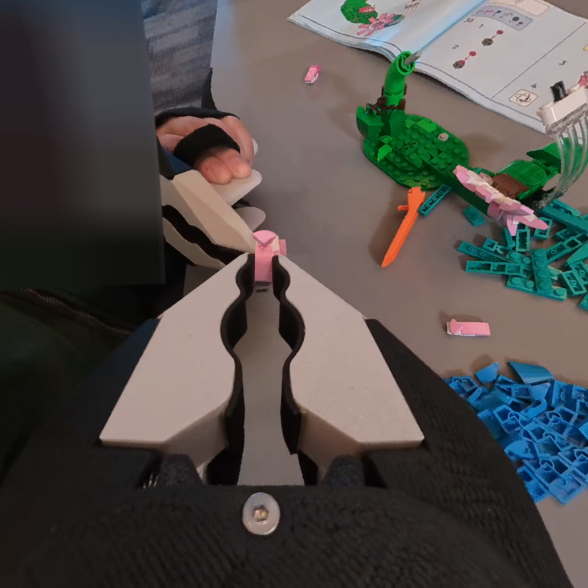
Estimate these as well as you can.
Tell me by how much the green lego model at pixel (415, 153) is farther from the camera than the pink flower at pixel (489, 196). Write numbers in words. -> Three inches
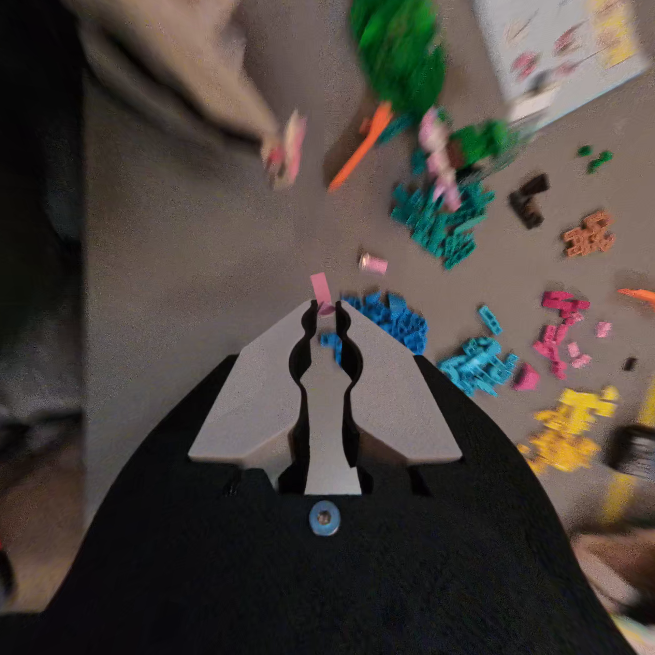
Tell me by how much the surface at (383, 18) is farther from the camera than the surface at (362, 409). Write numbers in words. -> Five inches
